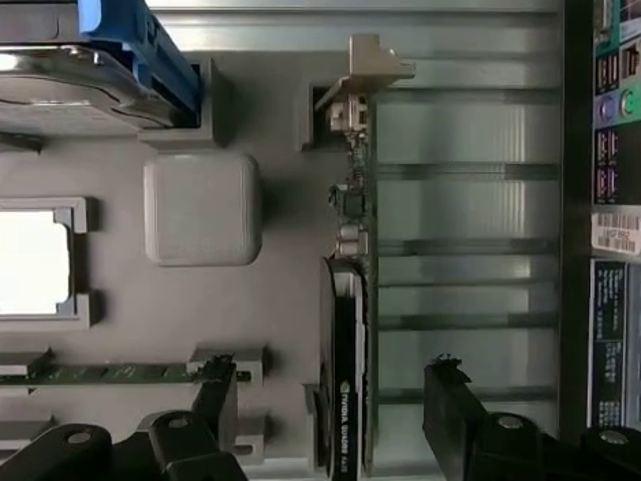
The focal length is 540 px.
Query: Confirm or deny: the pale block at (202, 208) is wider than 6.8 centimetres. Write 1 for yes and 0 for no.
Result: 0
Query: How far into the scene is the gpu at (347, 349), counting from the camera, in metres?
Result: Approximately 0.201 metres.
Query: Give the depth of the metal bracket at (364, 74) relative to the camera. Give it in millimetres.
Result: Approximately 154 millimetres.
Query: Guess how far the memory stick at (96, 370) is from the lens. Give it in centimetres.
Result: Approximately 26.4 centimetres.
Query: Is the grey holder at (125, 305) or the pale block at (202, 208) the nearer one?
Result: The pale block.
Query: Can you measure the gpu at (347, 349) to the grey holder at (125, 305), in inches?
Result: Approximately 5.1 inches.
